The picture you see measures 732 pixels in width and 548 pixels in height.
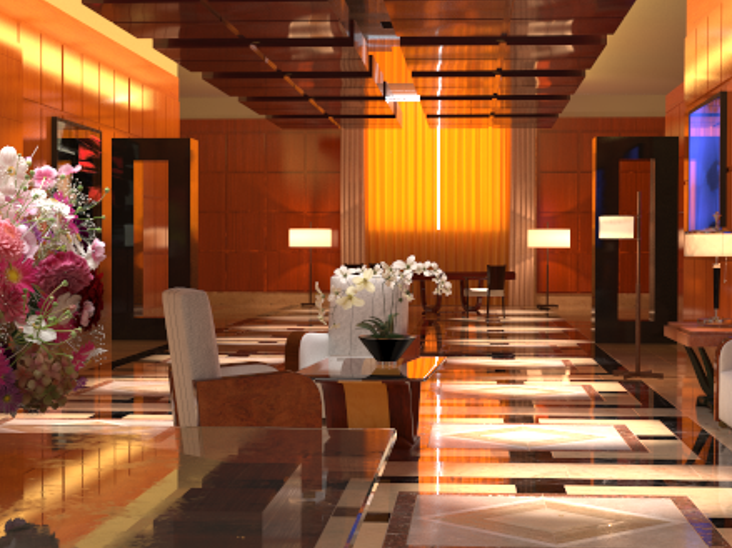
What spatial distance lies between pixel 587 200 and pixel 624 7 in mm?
16360

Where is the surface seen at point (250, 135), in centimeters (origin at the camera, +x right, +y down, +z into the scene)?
(-232, -278, 2973)

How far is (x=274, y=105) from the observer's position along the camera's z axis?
72.8ft

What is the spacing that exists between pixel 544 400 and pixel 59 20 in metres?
8.17

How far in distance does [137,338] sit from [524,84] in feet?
19.5

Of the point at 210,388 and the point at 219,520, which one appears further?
the point at 210,388

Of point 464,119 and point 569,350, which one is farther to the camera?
point 464,119

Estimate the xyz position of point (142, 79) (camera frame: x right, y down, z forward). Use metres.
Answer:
(-3.14, -2.74, 20.77)

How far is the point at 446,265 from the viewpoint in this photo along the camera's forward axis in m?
29.5

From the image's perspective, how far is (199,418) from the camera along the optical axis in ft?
21.1

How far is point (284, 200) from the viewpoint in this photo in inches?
1169

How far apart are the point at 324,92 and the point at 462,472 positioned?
13.2 metres

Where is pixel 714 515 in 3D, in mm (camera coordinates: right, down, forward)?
(1503, 1043, 6376)

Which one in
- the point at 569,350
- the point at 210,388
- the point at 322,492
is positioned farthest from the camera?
the point at 569,350

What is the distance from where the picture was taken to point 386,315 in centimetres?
984

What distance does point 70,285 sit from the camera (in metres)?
2.54

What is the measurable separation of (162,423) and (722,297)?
6.12m

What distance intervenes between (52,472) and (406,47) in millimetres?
13347

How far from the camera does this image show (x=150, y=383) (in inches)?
490

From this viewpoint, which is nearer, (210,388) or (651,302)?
(210,388)

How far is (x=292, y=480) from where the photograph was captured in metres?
2.59

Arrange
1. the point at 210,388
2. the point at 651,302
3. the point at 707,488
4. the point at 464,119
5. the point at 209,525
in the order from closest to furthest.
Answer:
the point at 209,525
the point at 210,388
the point at 707,488
the point at 651,302
the point at 464,119

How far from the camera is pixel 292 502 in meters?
2.36
